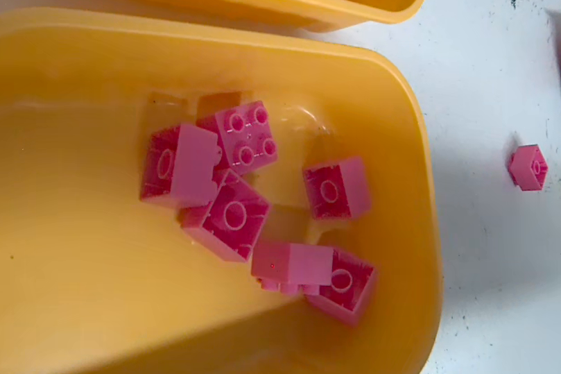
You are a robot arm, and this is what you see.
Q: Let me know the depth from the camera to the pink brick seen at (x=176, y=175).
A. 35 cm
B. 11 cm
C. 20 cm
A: C.
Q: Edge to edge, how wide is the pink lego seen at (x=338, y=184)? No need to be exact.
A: 4 cm
